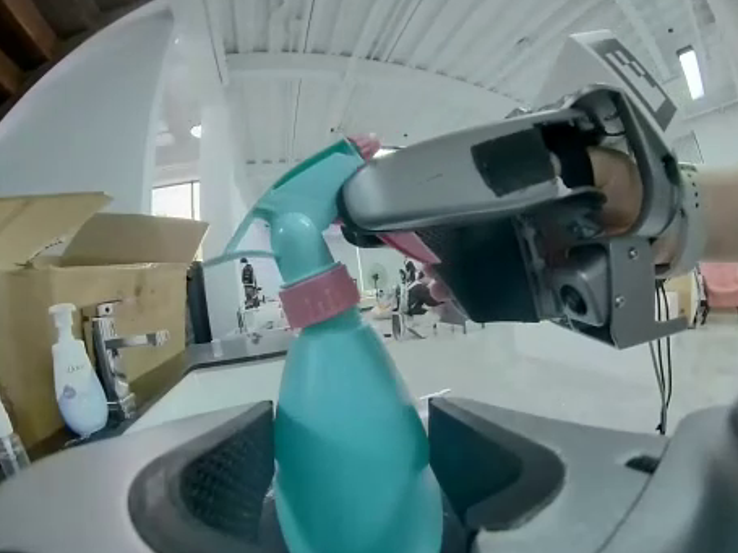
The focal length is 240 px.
### Does the pink collar have a width larger than 0.008 m? (yes/no)
yes

### The pink collar: how long? Use meters.
Looks like 0.033 m.

### For the log: distance between the spray bottle @ (x=354, y=472) and the pink collar @ (x=320, y=299)? Use meters.
Looks like 0.074 m.

